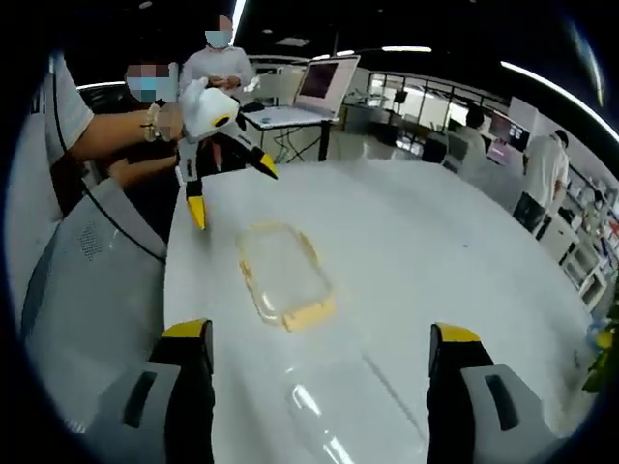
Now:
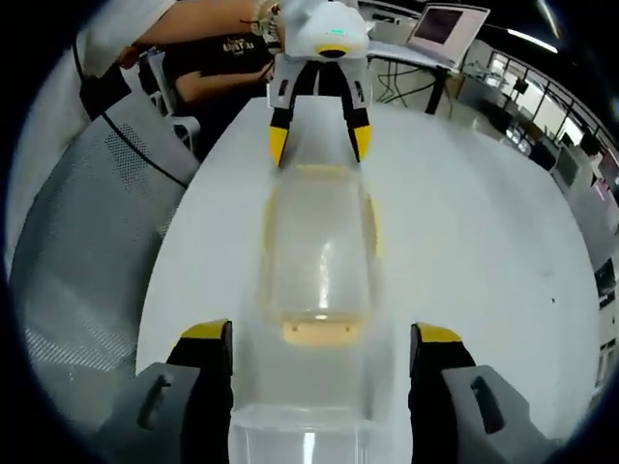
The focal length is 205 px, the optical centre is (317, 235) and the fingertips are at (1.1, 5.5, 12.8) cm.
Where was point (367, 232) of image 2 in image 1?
[306, 251]
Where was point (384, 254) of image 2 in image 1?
[324, 262]
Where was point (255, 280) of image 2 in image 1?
[253, 303]
